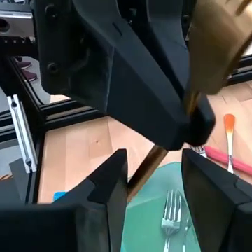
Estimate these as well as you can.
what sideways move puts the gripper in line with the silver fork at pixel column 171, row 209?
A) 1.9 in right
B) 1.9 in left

A)

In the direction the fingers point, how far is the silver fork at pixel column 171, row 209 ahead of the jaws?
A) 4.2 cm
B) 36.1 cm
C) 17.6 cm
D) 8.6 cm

C)

